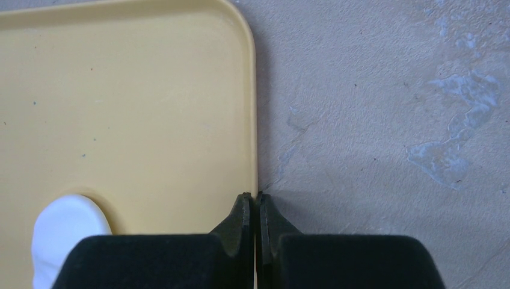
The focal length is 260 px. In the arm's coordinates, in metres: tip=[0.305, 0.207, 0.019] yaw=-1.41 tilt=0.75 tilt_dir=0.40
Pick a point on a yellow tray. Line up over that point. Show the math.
Yellow tray: pixel (128, 130)
Spot straight below the gripper: (258, 192)
Offset right in the image ≈ -0.083 m
Offset up in the image ≈ 0.036 m
Image right, in the arm's axes = (cos(yaw), sin(yaw)) = (cos(-1.41), sin(-1.41)) = (0.160, -0.987)
Image up, in the arm's axes = (-sin(yaw), cos(yaw)) = (0.987, 0.160)
Move = offset right × image right + offset up × image up = -0.083 × (0.160, -0.987) + 0.036 × (0.987, 0.160) = (0.022, 0.088) m
Goal = tip + move = (0.305, 0.207) + (0.022, 0.088) = (0.327, 0.295) m
Distance to move = √(0.022² + 0.088²) = 0.091 m
Already lined up (within 0.02 m)? 0.091 ≥ 0.02, so no
